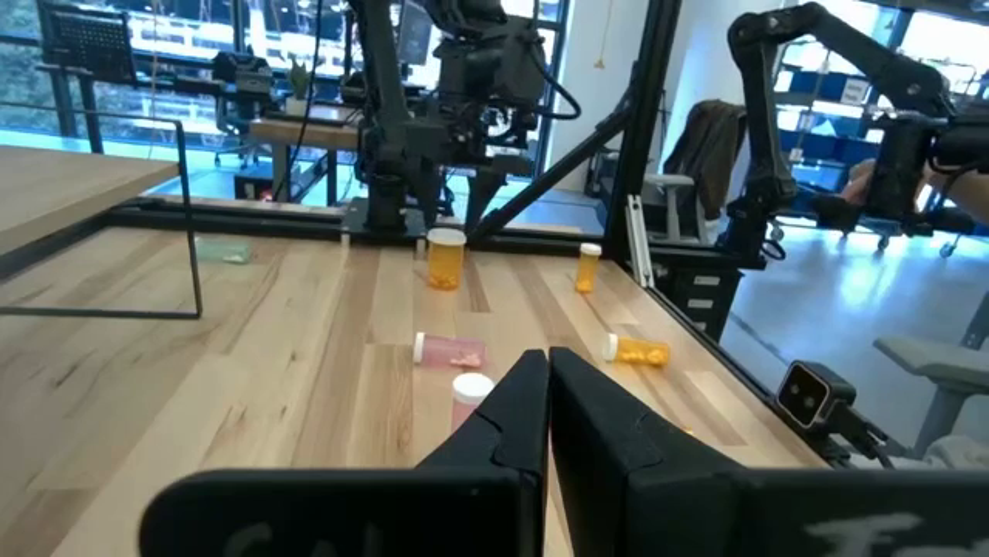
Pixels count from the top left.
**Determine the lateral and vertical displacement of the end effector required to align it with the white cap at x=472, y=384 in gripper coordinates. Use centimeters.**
left: 2.9, down: 11.6

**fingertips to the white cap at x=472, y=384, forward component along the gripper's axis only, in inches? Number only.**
7.3

